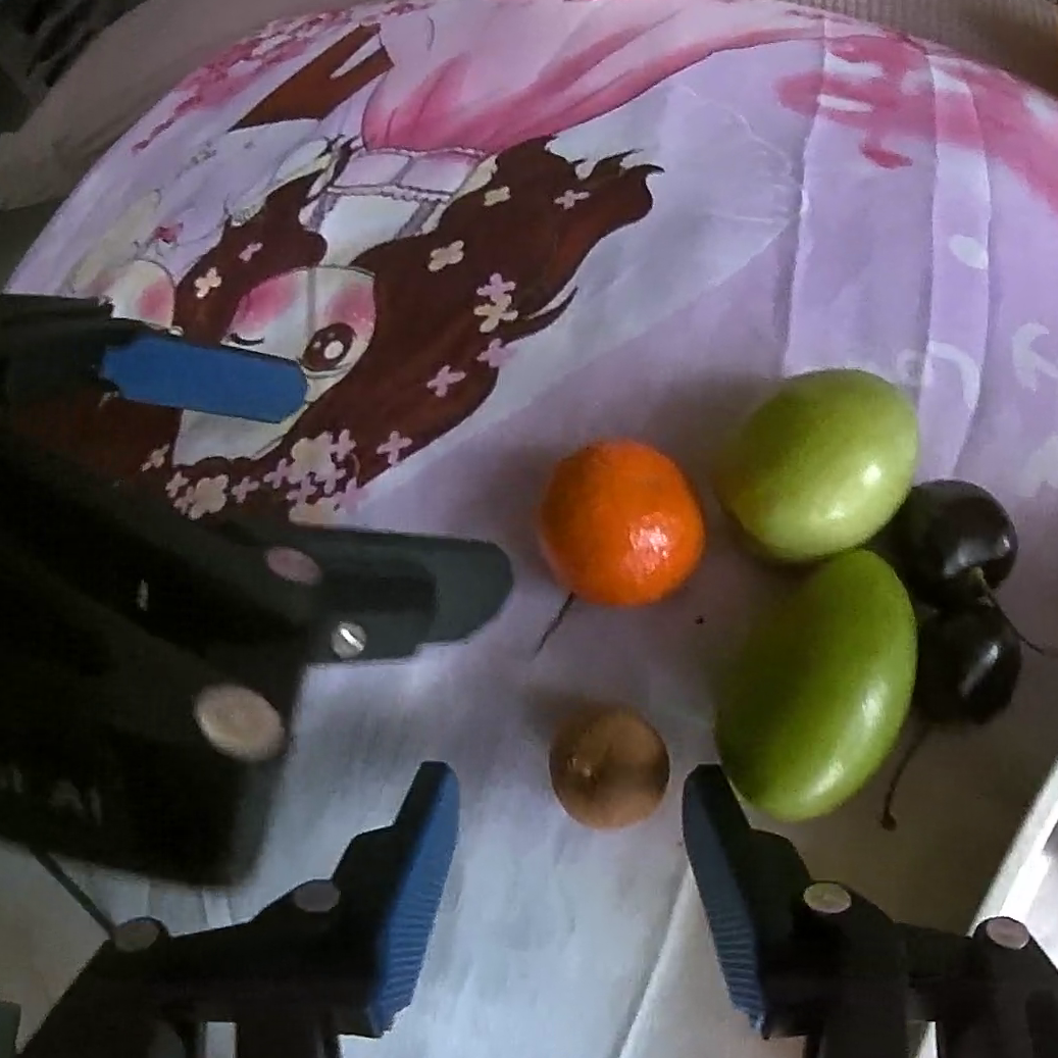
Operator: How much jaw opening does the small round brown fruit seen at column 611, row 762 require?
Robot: 0.9 inches.
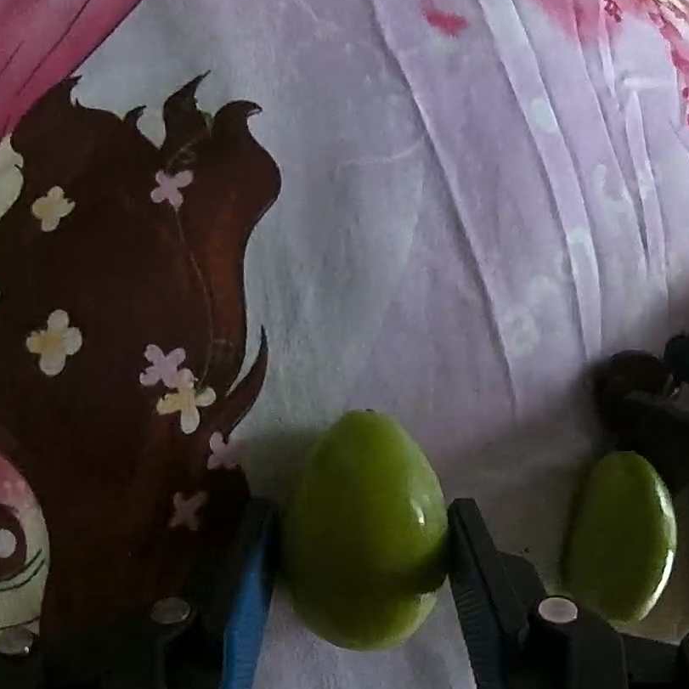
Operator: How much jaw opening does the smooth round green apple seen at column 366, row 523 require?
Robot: 1.4 inches.
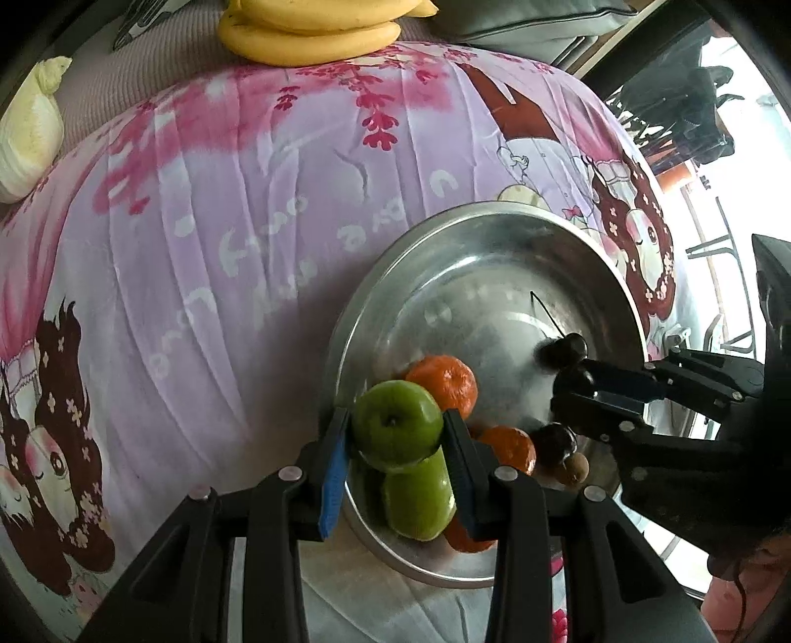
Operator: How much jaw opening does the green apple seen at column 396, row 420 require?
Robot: 1.4 inches.
